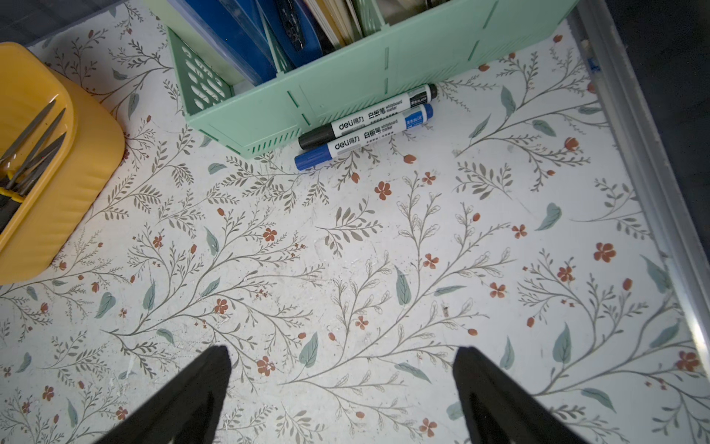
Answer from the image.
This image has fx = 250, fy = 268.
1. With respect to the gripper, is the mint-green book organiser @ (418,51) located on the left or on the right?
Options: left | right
right
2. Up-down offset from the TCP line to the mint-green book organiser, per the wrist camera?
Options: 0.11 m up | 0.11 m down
0.11 m up
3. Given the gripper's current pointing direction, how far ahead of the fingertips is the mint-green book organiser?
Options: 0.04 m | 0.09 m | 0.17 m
0.17 m
